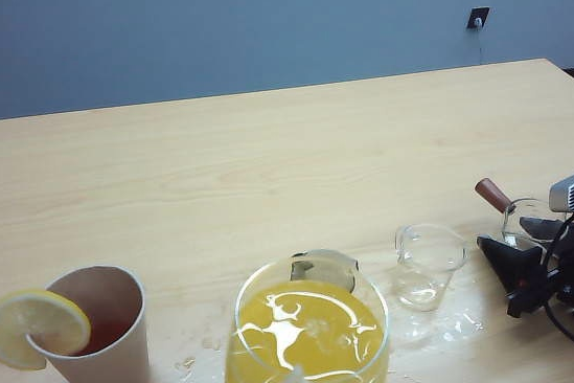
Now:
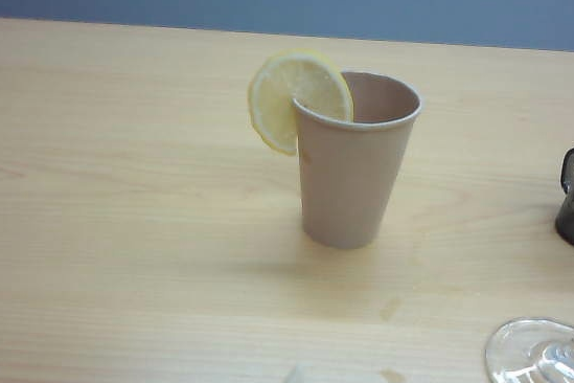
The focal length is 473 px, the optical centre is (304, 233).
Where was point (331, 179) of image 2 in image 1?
[83, 380]
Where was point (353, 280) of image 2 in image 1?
out of view
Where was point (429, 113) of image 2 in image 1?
[192, 203]
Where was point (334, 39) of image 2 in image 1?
[94, 111]
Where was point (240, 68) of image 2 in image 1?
out of view
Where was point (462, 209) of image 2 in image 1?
[221, 322]
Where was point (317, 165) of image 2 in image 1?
[66, 374]
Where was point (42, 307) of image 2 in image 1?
out of view
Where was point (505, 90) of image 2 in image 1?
[259, 154]
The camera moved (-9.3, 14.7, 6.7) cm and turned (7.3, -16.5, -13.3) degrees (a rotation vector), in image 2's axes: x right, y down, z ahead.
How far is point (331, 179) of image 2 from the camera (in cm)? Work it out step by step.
Match in image 1: (83, 380)
Lens distortion: small
Corrected for the turn = (83, 380) rotated by (-7.3, 16.5, 13.3) degrees = (195, 394)
Parallax in y = 394 - 179 = 215 px
Pixels from centre = 394 - 233 = 161 px
Depth = (focal length * move down - pixels from centre * move ahead) / parallax = (473 * 14.7 - 161 * 6.7) / 215 = (6953.1 - 1078.7) / 215 = 5874.4 / 215 = 27.3 cm
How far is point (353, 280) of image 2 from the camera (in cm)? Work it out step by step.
Match in image 1: out of view, so can't triangulate
Depth by eye ~ 29.1 cm
